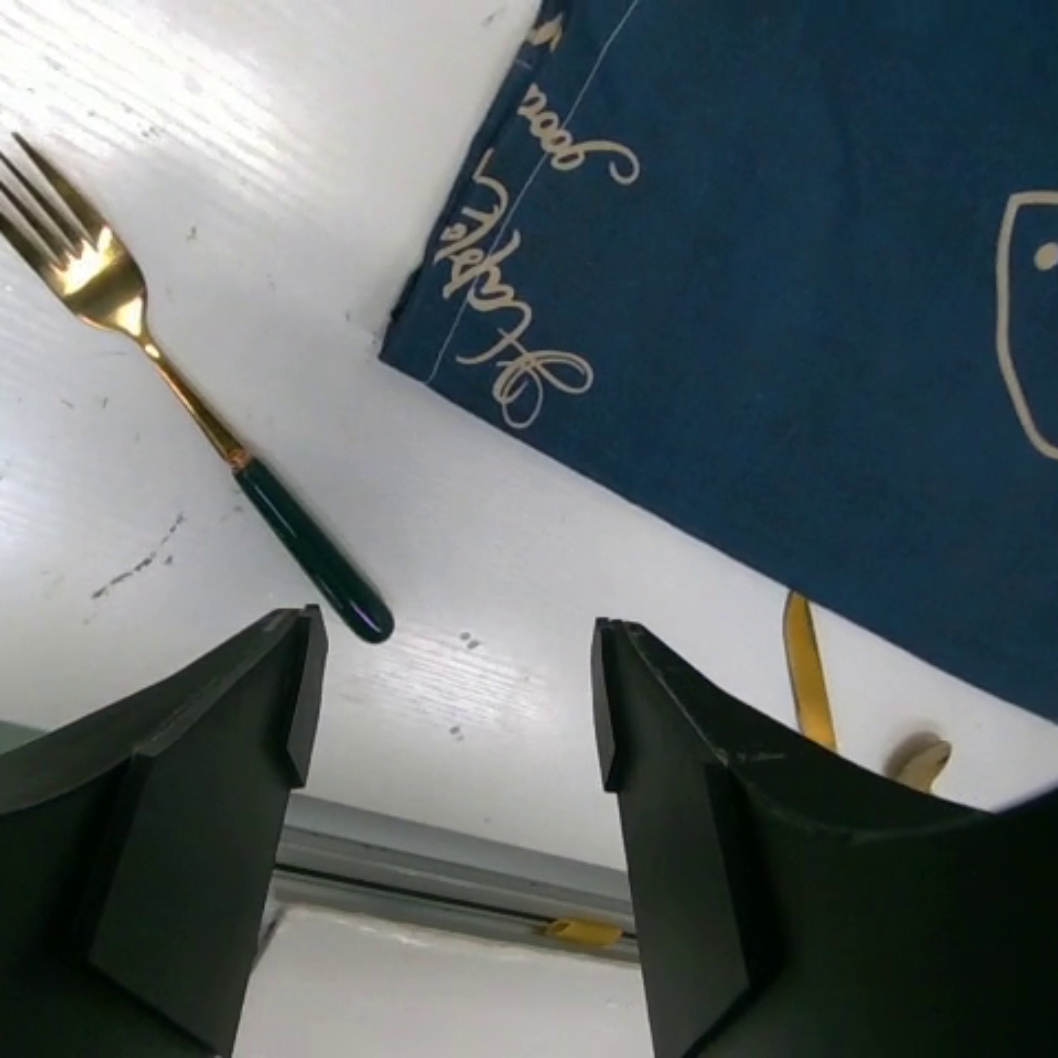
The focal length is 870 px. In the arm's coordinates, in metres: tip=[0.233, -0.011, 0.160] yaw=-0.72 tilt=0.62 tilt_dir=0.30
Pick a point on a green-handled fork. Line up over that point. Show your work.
Green-handled fork: at (62, 236)
Spot straight below the gripper: (307, 430)
Offset right in the picture ≈ -0.065 m
Offset up in the picture ≈ 0.061 m
Picture right, in the arm's axes = (cos(yaw), sin(yaw)) = (cos(-0.72), sin(-0.72)) = (0.752, -0.659)
Picture up, in the arm's axes = (-sin(yaw), cos(yaw)) = (0.659, 0.752)
Move = offset right × picture right + offset up × picture up = -0.065 × (0.752, -0.659) + 0.061 × (0.659, 0.752) = (-0.009, 0.089) m
New position = tip + move = (0.233, -0.011) + (-0.009, 0.089) = (0.224, 0.078) m
Distance to move = √((-0.009)² + 0.089²) = 0.089 m
Lined up before moving (within 0.02 m)? 0.089 ≥ 0.02, so no
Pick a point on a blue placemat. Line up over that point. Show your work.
Blue placemat: at (823, 274)
Spot straight below the gripper: (307, 430)
Offset right in the picture ≈ 0.196 m
Offset up in the picture ≈ 0.047 m
Picture right, in the arm's axes = (cos(yaw), sin(yaw)) = (cos(-0.72), sin(-0.72)) = (0.752, -0.659)
Picture up, in the arm's axes = (-sin(yaw), cos(yaw)) = (0.659, 0.752)
Move = offset right × picture right + offset up × picture up = 0.196 × (0.752, -0.659) + 0.047 × (0.659, 0.752) = (0.178, -0.094) m
New position = tip + move = (0.233, -0.011) + (0.178, -0.094) = (0.411, -0.105) m
Distance to move = √(0.178² + (-0.094)²) = 0.201 m
Lined up before moving (within 0.02 m)? 0.201 ≥ 0.02, so no
